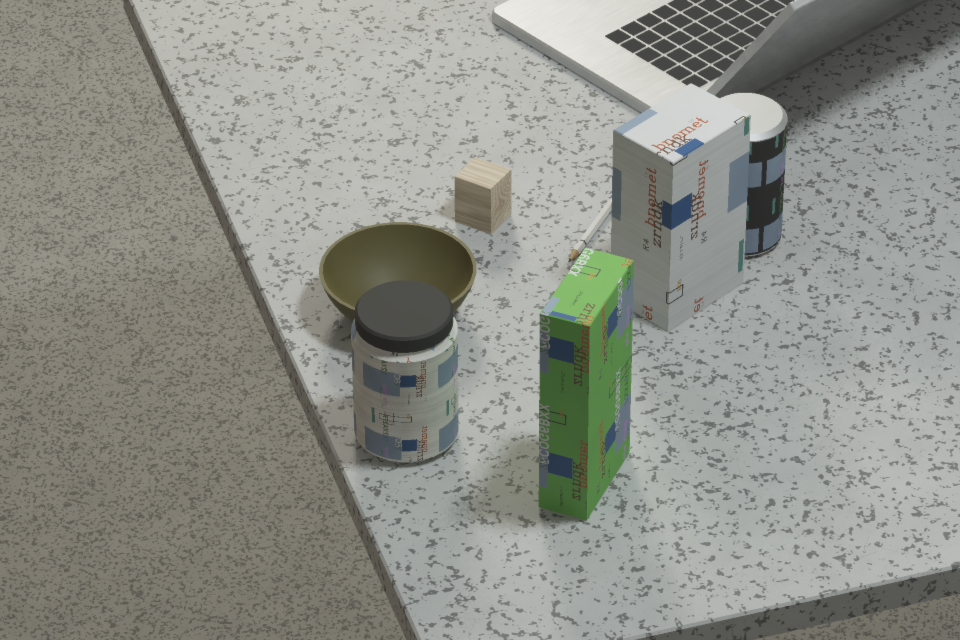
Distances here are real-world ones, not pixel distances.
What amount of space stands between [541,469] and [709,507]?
132mm

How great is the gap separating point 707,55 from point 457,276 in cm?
39.1

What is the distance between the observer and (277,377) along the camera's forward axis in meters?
4.167

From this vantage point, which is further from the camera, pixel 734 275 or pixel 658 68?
pixel 658 68

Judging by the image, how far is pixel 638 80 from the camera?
336.3cm

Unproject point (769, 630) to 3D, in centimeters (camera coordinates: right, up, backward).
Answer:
(21.1, -22.7, -286.2)

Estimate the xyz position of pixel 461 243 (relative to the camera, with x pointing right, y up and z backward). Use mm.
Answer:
(-15, 61, -3127)

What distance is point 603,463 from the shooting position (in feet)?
9.608

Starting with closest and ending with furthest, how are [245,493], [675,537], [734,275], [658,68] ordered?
[675,537] < [734,275] < [658,68] < [245,493]

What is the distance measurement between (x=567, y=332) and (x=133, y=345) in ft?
4.770

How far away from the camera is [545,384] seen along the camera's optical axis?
9.390 ft

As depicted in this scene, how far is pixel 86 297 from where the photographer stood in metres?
4.279

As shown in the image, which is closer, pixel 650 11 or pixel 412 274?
pixel 412 274

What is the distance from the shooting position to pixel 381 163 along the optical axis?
3289mm

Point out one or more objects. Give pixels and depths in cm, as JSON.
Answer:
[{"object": "box", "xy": [585, 383], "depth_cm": 284.5}]

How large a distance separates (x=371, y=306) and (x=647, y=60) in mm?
548

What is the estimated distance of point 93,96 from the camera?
4.584 metres

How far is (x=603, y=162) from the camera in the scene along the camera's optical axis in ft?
10.789
